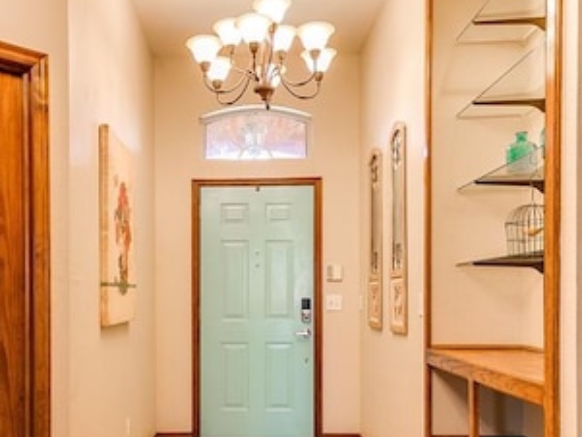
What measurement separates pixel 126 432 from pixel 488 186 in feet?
7.93

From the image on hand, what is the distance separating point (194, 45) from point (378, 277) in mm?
1924

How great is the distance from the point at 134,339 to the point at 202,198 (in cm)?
148

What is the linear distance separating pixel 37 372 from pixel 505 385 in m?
1.73

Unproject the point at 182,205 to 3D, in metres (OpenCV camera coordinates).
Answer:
(-0.89, -0.08, 4.72)

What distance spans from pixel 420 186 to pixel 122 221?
163cm

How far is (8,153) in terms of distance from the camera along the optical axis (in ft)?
7.28

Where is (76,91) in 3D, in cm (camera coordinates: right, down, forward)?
(-92, -52, 250)

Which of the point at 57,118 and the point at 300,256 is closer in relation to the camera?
the point at 57,118

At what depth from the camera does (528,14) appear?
278cm

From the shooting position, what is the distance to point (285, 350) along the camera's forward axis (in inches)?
182

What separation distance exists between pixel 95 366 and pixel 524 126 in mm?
2362

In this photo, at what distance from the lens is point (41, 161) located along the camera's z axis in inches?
88.7

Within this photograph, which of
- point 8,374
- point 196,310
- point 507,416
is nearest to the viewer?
point 8,374

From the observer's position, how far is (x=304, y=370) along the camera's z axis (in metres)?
4.60

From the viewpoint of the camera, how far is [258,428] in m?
4.50

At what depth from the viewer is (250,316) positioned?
4646mm

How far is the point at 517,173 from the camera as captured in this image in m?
2.52

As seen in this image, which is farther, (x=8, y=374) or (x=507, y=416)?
(x=507, y=416)

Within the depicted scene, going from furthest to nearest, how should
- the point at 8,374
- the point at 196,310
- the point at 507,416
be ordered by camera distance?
1. the point at 196,310
2. the point at 507,416
3. the point at 8,374

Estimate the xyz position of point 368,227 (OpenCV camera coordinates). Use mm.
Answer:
(557, 95, 4459)

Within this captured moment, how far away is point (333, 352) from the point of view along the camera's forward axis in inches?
183
